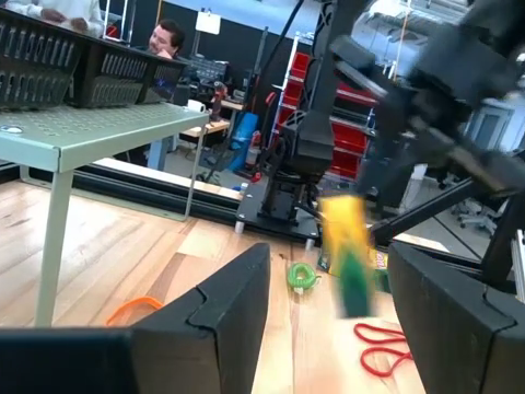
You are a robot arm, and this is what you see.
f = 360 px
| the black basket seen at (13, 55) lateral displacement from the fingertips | Left by 16.3 cm. |
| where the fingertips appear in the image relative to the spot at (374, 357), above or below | Above. |
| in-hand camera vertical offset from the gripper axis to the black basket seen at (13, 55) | Up by 6.4 cm. |
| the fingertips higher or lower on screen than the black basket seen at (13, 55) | Lower. |
